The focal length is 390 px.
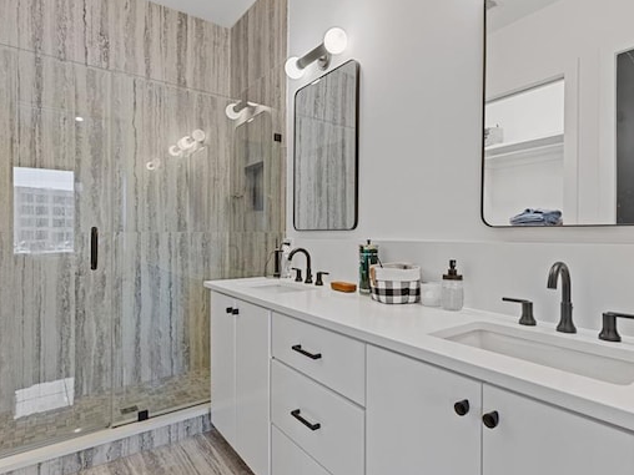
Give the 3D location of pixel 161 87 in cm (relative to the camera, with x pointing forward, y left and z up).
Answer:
(242, 97, 94)

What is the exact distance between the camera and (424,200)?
4.97 ft

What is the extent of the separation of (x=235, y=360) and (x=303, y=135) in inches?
49.9

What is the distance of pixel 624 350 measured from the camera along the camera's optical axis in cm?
89

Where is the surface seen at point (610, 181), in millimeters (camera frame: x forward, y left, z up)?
(1016, -762, 146)

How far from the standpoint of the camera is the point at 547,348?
103 centimetres

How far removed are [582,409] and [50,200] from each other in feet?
8.23

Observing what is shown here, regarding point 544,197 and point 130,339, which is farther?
point 130,339

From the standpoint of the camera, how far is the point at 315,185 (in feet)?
7.00

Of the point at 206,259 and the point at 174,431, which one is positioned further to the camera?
the point at 206,259

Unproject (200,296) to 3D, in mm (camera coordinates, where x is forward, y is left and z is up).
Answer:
(2554, 764, -383)

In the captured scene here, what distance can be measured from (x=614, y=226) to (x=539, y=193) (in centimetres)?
21

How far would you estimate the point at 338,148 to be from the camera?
6.39 ft

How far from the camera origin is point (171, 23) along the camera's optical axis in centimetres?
280

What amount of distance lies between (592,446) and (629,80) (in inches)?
35.0

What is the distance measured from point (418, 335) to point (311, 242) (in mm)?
1230

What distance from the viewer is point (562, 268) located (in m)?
1.03

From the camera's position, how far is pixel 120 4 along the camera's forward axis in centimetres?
260

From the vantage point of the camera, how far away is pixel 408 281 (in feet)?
4.70

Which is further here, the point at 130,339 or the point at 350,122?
the point at 130,339

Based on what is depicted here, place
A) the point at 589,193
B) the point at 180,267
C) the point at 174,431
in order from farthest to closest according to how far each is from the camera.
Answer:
the point at 180,267 → the point at 174,431 → the point at 589,193

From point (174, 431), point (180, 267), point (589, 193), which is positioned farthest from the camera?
point (180, 267)

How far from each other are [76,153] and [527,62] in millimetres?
2263
